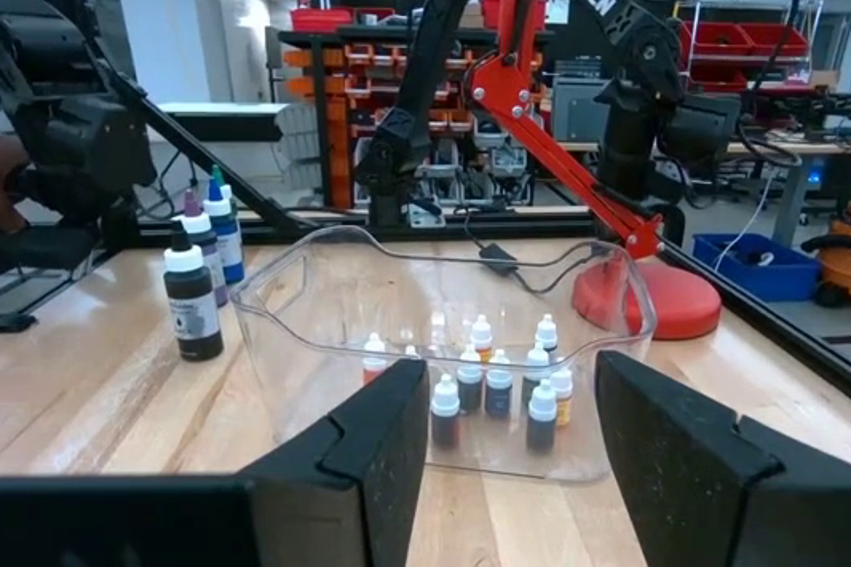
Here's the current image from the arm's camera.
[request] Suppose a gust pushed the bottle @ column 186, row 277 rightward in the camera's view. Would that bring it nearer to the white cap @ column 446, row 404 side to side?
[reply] Yes
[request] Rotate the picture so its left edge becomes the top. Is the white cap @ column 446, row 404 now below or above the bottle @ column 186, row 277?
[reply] Below
